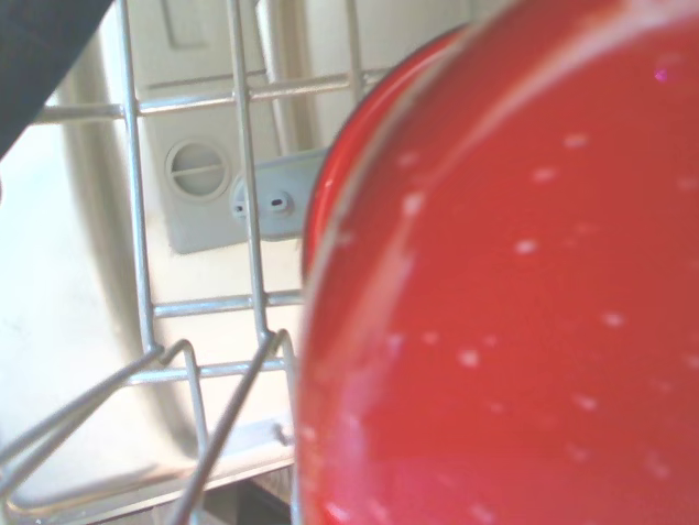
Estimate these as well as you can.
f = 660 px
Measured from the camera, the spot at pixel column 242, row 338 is 17.1 inches away.
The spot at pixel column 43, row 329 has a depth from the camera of 16.0 inches.
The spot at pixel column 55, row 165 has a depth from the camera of 15.0 inches.
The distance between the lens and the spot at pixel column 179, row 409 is 17.0 inches.
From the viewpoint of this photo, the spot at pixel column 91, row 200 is 15.4 inches away.
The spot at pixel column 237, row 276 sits 16.3 inches from the camera.
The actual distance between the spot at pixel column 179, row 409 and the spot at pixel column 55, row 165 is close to 6.7 inches.
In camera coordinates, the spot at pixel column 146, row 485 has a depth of 17.4 inches.
